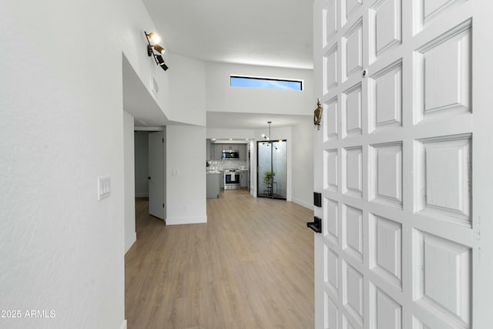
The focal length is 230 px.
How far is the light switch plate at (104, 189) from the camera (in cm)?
137.3
